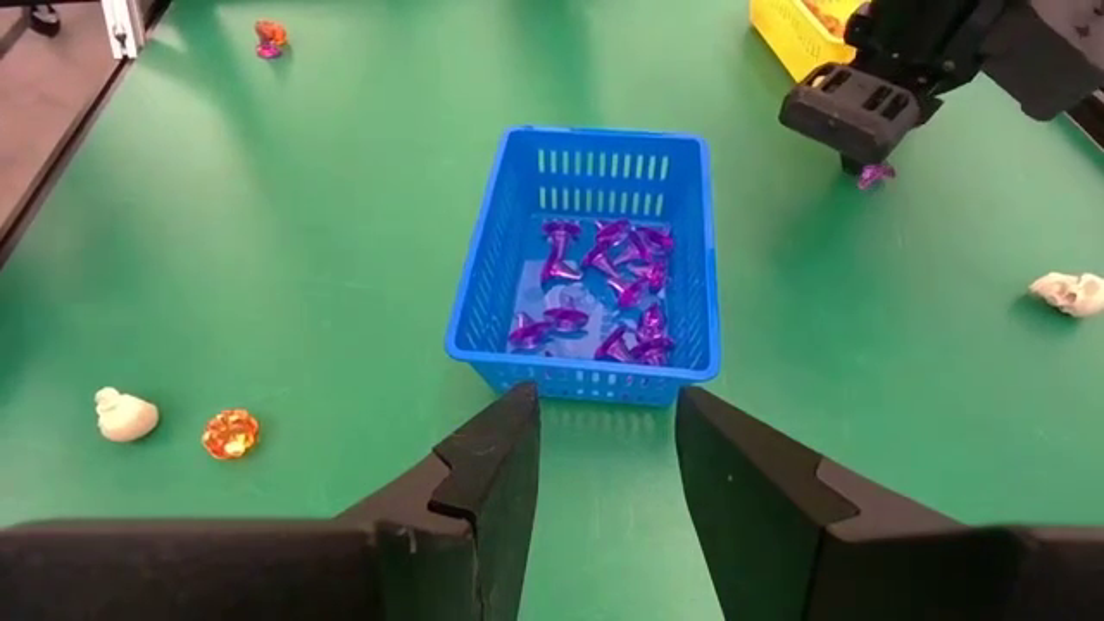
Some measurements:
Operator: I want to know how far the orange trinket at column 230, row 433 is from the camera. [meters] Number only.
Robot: 0.260
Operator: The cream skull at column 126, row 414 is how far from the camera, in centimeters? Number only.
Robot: 25.9
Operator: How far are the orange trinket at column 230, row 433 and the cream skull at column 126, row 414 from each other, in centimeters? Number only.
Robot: 4.9
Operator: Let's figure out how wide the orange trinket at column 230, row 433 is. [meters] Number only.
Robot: 0.026
